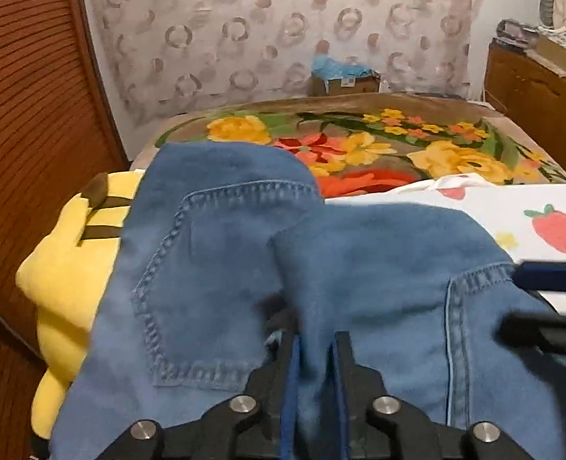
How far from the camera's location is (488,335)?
11.1 cm

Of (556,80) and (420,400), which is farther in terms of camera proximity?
(556,80)

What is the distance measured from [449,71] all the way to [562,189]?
1772mm

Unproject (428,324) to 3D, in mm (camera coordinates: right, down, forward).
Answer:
(60, 39, 122)

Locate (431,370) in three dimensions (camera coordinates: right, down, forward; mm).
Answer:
(57, 54, 109)

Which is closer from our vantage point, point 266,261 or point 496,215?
point 266,261

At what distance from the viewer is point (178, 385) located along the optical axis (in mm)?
131

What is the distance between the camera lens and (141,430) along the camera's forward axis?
0.061 metres

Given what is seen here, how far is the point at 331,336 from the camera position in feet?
0.390

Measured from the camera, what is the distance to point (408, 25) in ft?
4.930

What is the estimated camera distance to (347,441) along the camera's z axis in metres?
0.061

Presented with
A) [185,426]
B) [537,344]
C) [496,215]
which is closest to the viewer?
[185,426]

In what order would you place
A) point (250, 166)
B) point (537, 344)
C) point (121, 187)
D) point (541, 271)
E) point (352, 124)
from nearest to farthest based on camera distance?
point (537, 344)
point (541, 271)
point (250, 166)
point (121, 187)
point (352, 124)

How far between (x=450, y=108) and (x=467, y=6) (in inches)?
38.03

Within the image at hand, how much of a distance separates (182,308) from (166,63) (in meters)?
1.847

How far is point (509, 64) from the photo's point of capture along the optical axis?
1416mm

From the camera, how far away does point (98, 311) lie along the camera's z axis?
0.586 feet

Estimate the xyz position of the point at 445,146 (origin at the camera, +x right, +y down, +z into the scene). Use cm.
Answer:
(50.0, -27.3, 90.6)

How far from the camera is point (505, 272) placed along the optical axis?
0.127m

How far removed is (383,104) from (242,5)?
988 millimetres

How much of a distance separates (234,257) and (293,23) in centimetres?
176.1

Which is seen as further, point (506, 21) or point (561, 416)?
point (506, 21)

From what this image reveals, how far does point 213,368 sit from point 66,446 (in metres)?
0.085
